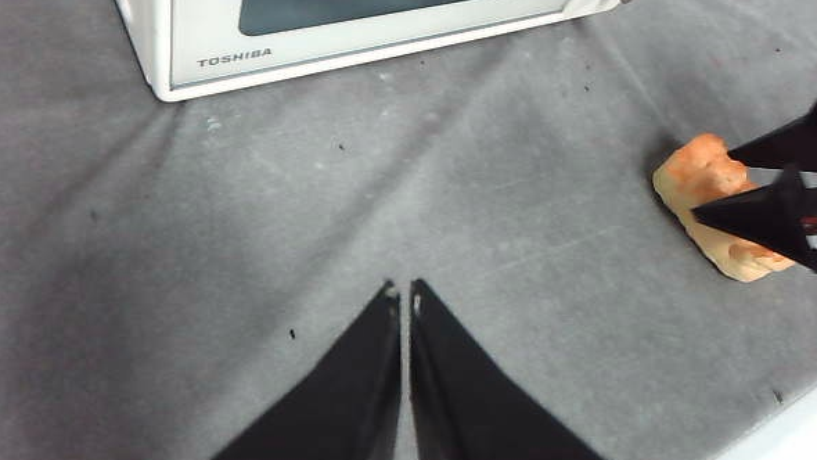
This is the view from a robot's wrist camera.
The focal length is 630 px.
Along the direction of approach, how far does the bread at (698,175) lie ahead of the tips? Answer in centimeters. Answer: 28.2 centimeters
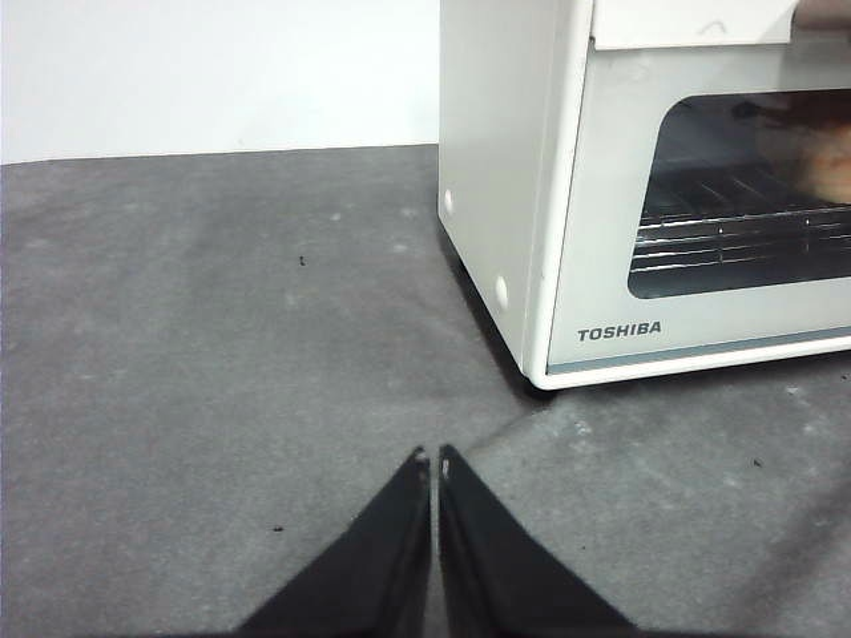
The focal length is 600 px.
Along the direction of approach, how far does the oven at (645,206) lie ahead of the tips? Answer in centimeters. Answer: 13.5 centimeters
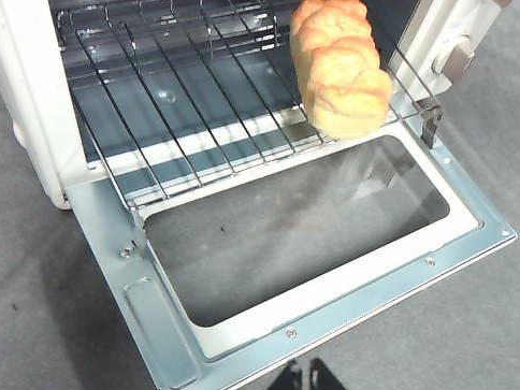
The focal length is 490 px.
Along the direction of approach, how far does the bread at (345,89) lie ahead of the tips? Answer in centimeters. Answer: 20.1 centimeters
